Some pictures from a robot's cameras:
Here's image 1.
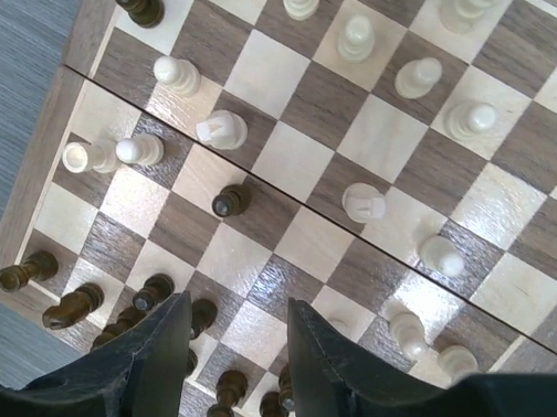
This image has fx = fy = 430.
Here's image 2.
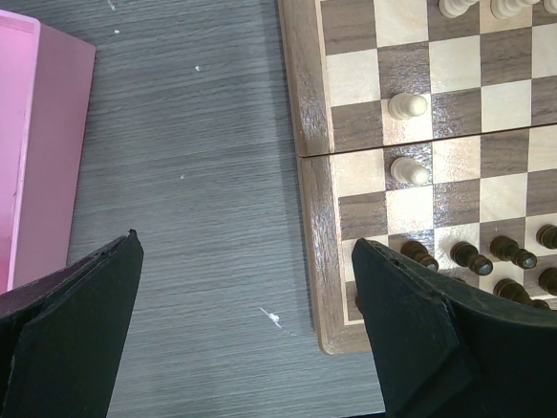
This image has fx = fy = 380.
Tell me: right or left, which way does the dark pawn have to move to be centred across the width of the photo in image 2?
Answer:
left
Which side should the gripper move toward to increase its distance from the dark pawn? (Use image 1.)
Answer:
right
